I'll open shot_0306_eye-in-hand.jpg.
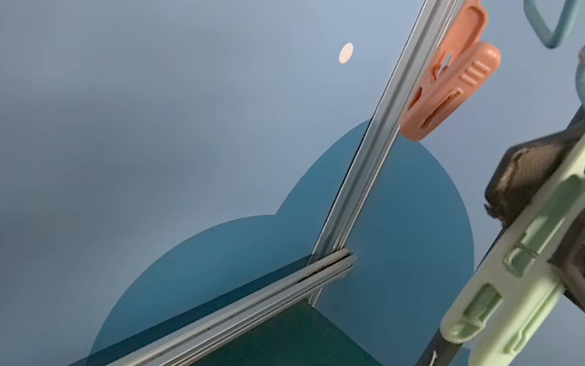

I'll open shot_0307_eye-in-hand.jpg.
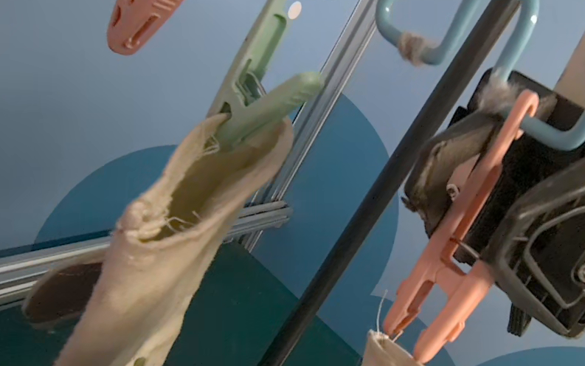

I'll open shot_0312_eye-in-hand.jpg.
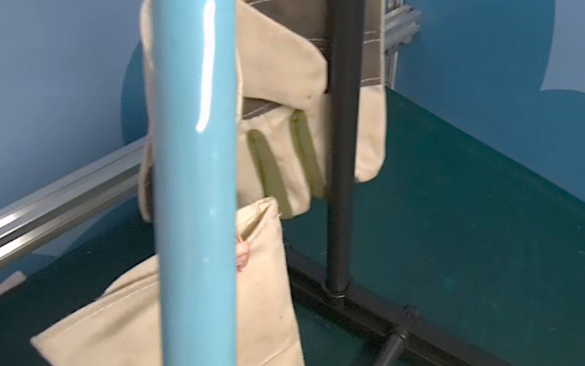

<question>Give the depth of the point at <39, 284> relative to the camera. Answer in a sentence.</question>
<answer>The point at <39, 284> is at a depth of 21.0 in.</answer>
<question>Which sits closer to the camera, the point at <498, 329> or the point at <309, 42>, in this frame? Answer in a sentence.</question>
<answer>Checking the point at <498, 329> against the point at <309, 42>, the one with less depth is the point at <309, 42>.</answer>
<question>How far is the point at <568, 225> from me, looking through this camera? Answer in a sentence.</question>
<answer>The point at <568, 225> is at a depth of 21.8 in.</answer>
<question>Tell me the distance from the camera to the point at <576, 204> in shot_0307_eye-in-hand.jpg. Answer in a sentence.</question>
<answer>The range from the camera to the point at <576, 204> in shot_0307_eye-in-hand.jpg is 5.2 in.</answer>
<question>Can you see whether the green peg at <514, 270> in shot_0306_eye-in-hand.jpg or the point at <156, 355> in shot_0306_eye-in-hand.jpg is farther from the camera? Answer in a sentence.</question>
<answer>When the green peg at <514, 270> in shot_0306_eye-in-hand.jpg and the point at <156, 355> in shot_0306_eye-in-hand.jpg are compared by camera distance, the farther is the point at <156, 355> in shot_0306_eye-in-hand.jpg.</answer>
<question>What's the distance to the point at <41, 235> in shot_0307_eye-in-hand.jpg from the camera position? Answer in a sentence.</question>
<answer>Seen from the camera, the point at <41, 235> in shot_0307_eye-in-hand.jpg lies at a depth of 24.8 in.</answer>
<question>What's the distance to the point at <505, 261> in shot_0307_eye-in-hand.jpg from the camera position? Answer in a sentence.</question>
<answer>The scene depth at the point at <505, 261> in shot_0307_eye-in-hand.jpg is 5.2 in.</answer>
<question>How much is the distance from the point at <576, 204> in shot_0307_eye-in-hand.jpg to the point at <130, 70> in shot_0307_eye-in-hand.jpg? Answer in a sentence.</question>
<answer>The estimated distance from the point at <130, 70> in shot_0307_eye-in-hand.jpg to the point at <576, 204> in shot_0307_eye-in-hand.jpg is 20.2 in.</answer>
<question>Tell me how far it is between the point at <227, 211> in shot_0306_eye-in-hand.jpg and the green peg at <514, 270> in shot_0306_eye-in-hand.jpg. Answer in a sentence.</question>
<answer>The direct distance between the point at <227, 211> in shot_0306_eye-in-hand.jpg and the green peg at <514, 270> in shot_0306_eye-in-hand.jpg works out to 19.3 in.</answer>
